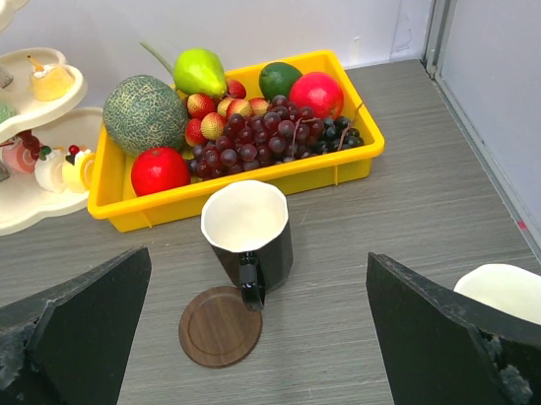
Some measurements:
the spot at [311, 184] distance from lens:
0.504 meters
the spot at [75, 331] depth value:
0.091 meters
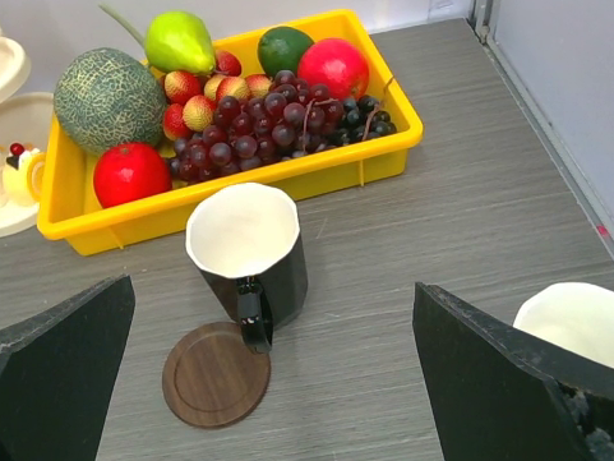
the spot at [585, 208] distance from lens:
0.509 meters
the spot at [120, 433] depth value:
0.384 meters
